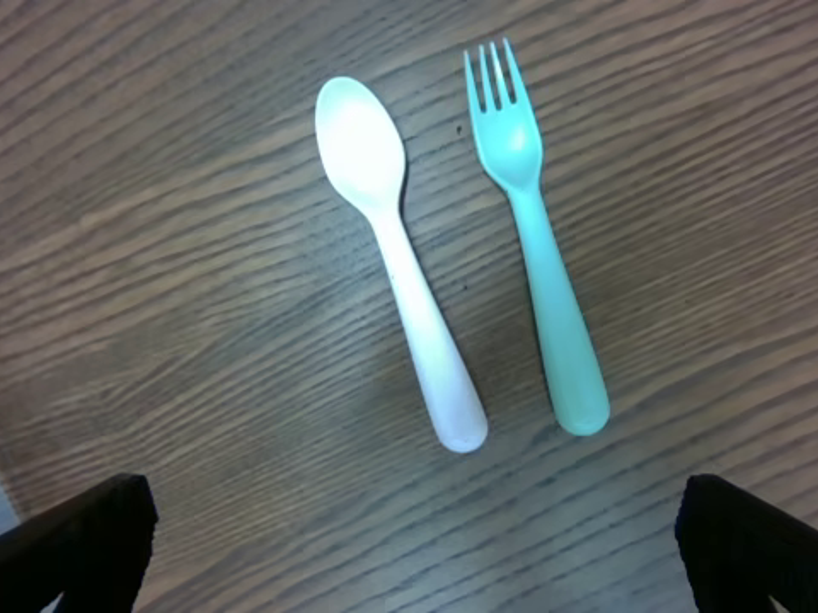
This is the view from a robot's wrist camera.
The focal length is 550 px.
The planar move that aligns the end effector with the white spoon at (x=362, y=145) is 1.9 cm left and 3.7 cm up.
The fingertips will meet the teal fork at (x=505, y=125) after a gripper-frame move of 3.8 cm right, 4.5 cm up and 15.5 cm forward.
